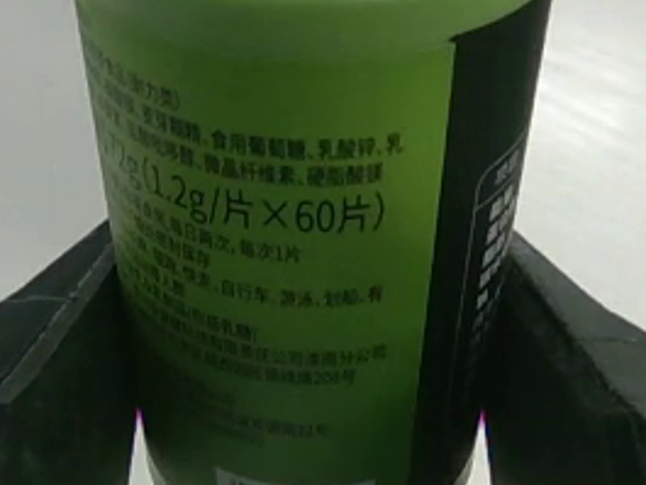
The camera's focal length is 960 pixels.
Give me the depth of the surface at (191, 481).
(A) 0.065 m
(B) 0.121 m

B

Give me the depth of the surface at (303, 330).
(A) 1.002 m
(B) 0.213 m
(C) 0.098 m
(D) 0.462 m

C

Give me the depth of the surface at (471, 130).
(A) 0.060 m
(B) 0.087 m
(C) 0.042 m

B

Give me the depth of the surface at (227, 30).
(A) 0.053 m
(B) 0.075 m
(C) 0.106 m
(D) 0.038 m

B

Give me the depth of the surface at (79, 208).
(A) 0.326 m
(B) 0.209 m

A

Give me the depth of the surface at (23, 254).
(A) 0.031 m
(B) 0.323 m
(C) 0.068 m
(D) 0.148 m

B

